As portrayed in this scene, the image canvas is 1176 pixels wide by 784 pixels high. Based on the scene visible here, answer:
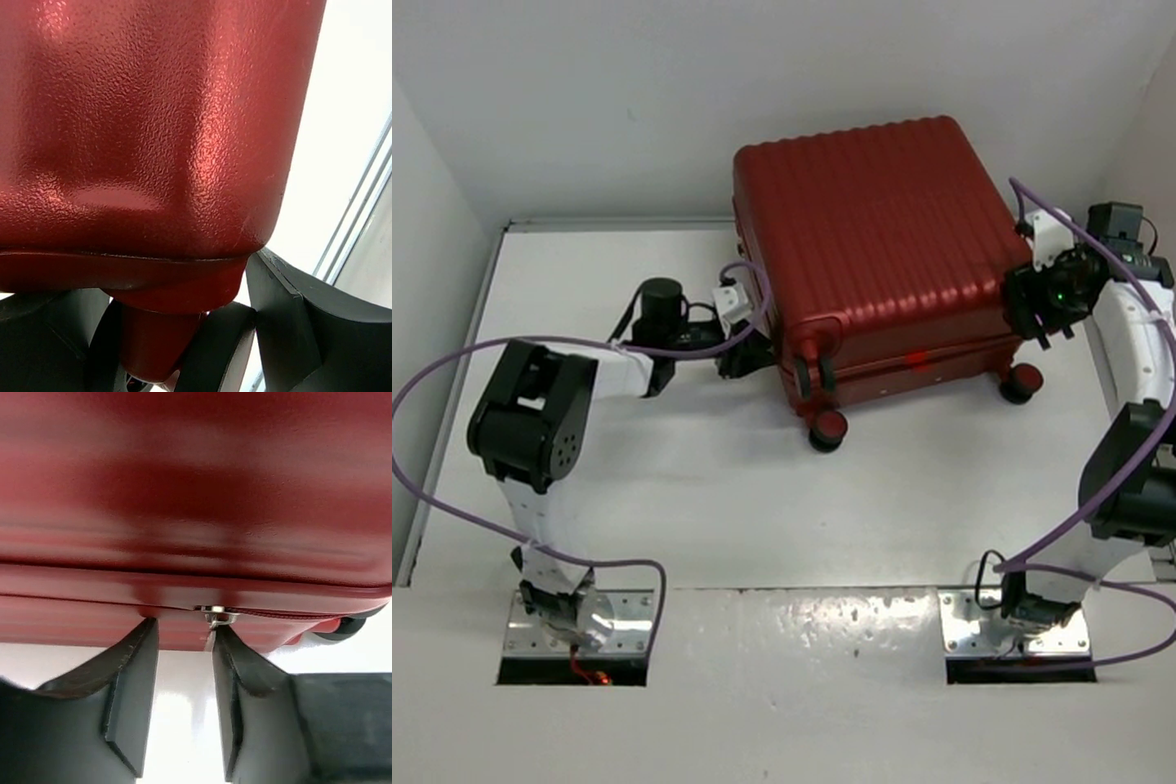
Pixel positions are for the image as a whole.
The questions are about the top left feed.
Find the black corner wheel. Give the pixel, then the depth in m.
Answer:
(220, 352), 0.094 m

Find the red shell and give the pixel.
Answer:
(107, 107)

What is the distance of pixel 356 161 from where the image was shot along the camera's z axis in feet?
1.11

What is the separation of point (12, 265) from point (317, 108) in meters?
0.31

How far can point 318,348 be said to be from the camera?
70 millimetres

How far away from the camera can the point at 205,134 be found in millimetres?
67

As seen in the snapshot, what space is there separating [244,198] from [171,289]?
3.1 cm

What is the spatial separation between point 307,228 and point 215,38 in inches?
12.29

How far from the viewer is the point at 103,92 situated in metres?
0.06

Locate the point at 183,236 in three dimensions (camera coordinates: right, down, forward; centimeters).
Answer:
(-0.3, 0.9, 7.1)

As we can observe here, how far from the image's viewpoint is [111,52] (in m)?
0.06

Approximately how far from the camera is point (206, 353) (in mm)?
94

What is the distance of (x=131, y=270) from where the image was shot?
76mm

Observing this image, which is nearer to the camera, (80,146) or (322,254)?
(80,146)

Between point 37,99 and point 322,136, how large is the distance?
308 millimetres

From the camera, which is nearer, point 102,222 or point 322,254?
point 102,222

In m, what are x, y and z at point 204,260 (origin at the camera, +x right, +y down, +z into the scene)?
(0.002, 0.015, 0.076)

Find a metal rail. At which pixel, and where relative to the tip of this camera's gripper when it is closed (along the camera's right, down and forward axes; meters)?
(384, 163), offset (0.215, -0.059, 0.211)

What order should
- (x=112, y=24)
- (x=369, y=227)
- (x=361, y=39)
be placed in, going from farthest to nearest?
(x=369, y=227), (x=361, y=39), (x=112, y=24)

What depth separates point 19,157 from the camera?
0.07 metres
